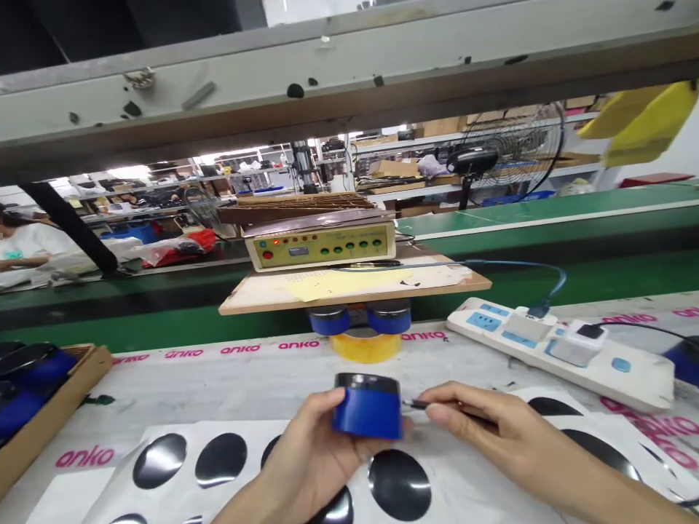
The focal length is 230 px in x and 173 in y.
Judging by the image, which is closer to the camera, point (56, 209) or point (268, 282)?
point (268, 282)

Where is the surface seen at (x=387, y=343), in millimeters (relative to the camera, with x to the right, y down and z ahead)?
(49, 148, 324)

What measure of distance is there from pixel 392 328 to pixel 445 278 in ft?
0.39

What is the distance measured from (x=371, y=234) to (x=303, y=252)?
0.13m

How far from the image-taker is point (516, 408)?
0.18 m

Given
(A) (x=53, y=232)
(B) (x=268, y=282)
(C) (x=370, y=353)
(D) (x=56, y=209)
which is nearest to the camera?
(C) (x=370, y=353)

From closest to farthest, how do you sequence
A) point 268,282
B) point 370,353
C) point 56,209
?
point 370,353 → point 268,282 → point 56,209

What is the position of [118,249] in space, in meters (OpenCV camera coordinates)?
(-0.959, -0.068, 0.807)

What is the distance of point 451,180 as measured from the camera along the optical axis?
215.4cm

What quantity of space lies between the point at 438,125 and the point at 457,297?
1965 mm

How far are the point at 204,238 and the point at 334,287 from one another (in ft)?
2.68

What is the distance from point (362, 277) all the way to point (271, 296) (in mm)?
146

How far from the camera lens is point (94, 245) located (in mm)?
623

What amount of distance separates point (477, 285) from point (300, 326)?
0.28 meters

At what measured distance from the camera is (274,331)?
0.39 m

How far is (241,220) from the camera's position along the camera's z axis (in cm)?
59.6

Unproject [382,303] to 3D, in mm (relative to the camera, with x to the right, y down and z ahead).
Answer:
(42, 76, 318)

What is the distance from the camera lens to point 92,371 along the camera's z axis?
28.9 cm

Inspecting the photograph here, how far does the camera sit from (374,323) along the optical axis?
0.32 metres

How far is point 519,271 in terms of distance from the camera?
0.59 m

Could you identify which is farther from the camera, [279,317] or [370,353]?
[279,317]

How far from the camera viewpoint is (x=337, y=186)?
1941 mm

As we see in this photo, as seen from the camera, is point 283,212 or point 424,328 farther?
point 283,212
